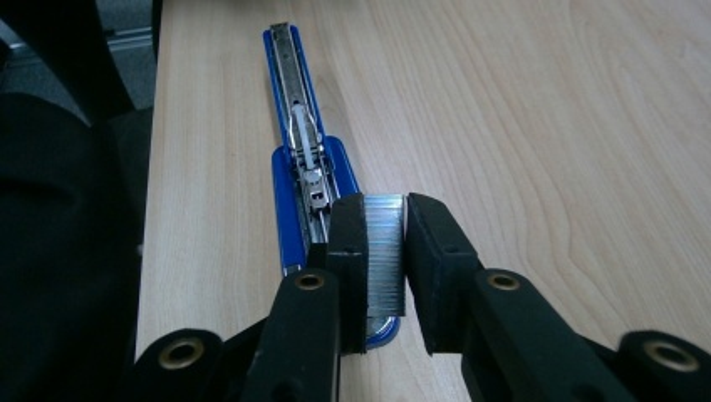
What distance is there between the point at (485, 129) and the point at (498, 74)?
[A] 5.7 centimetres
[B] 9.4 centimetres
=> [A]
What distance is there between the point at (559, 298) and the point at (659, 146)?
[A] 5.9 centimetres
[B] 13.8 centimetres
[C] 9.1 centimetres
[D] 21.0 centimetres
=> [B]
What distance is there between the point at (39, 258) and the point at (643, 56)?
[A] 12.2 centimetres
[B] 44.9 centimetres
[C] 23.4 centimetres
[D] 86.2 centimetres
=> [B]
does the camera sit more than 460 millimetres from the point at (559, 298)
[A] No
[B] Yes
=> [A]
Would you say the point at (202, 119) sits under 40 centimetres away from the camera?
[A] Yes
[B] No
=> [A]
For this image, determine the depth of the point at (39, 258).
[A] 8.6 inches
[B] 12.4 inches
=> [A]
